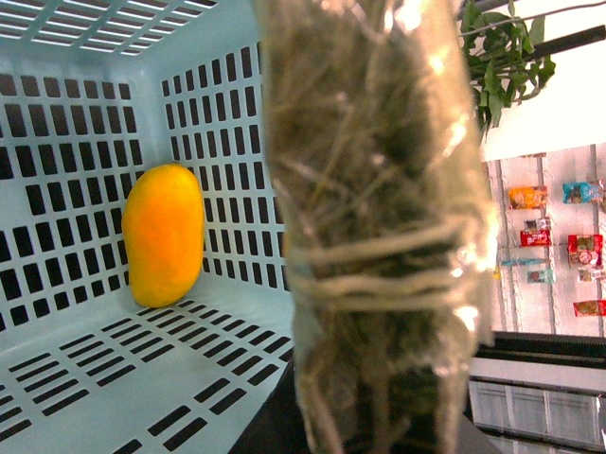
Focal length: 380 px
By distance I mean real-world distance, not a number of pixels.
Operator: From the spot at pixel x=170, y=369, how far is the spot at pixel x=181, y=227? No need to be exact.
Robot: 11 centimetres.
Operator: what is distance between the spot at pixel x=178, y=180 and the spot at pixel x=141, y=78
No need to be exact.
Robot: 9 centimetres.
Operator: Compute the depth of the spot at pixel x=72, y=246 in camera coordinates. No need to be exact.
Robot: 30 centimetres.
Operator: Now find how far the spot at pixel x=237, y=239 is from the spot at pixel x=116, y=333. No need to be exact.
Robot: 12 centimetres.
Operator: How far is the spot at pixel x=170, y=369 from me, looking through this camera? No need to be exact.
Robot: 25 centimetres.
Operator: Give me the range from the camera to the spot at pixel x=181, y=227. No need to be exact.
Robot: 31 centimetres.
